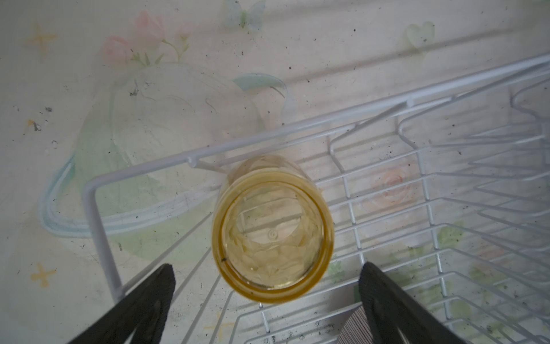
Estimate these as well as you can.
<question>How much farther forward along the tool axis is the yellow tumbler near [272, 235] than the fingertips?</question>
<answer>The forward distance from the fingertips along the gripper's pointing direction to the yellow tumbler near [272, 235] is 96mm.</answer>
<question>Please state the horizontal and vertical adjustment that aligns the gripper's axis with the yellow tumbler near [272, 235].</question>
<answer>The alignment correction needed for the yellow tumbler near [272, 235] in the end effector's frame is 7mm to the right and 72mm down.</answer>
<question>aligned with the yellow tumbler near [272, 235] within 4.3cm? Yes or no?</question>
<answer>no</answer>
